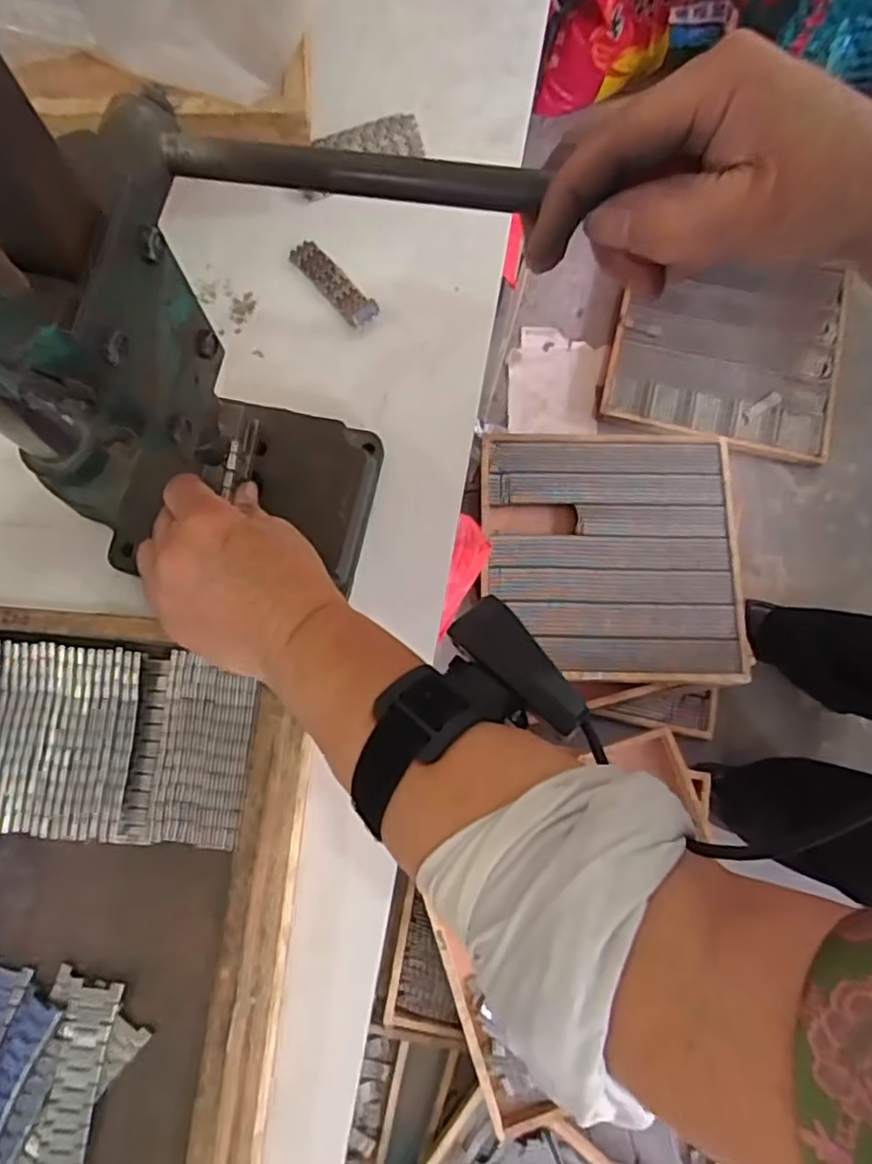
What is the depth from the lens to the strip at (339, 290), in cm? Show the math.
Edges: (294, 247), (370, 323)
Actual span parallel to the image plane ~ 7.3 cm
Apparent span = sqrt((370 - 294)**2 + (323 - 247)**2) = 107 px
Focal length ~ 670 px
Depth = focal length * actual span / apparent span = 670 * 7.3 / 107 = 45.7 cm
